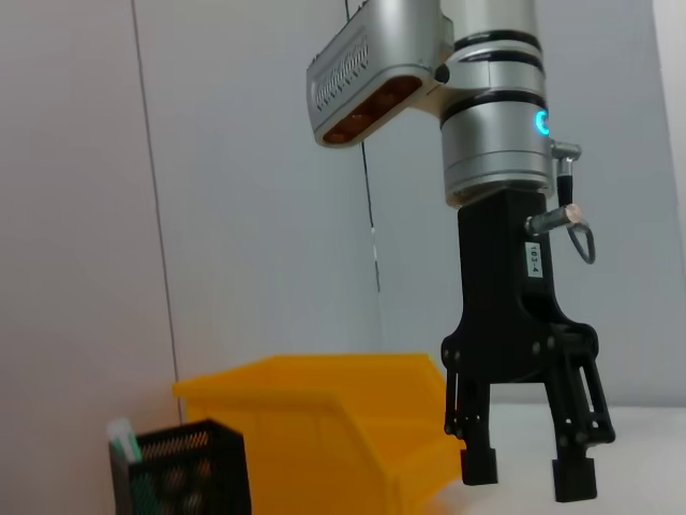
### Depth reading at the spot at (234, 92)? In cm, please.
74.9 centimeters.

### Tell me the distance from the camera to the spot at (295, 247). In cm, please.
80.6 centimeters.

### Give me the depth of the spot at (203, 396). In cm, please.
54.2 centimeters.

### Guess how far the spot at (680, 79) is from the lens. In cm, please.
122.5 centimeters.

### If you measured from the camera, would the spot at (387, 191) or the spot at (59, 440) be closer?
The spot at (59, 440).

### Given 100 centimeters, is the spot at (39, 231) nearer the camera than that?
Yes.

